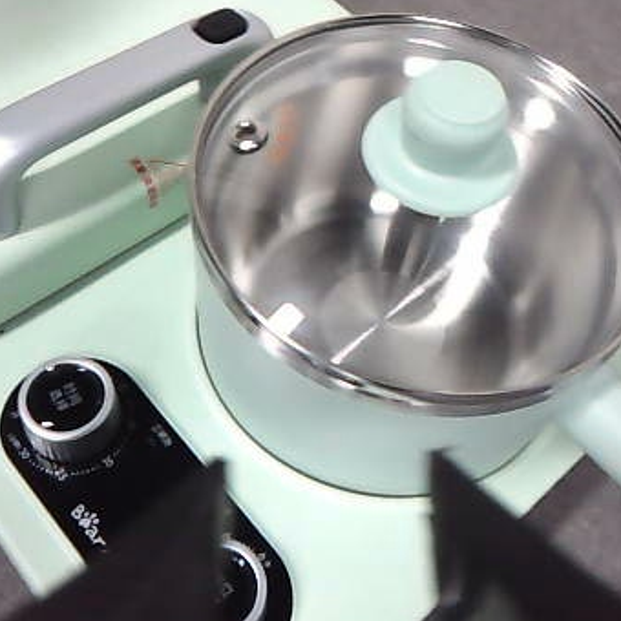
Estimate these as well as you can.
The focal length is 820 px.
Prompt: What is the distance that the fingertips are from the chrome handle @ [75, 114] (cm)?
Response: 21.4 centimeters.

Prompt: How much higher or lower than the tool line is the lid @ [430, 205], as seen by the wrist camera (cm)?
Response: Up by 0.5 centimeters.

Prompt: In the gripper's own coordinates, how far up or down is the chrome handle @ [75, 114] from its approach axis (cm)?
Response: Up by 2.2 centimeters.

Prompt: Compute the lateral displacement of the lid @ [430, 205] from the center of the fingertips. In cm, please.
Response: Right by 3.1 centimeters.

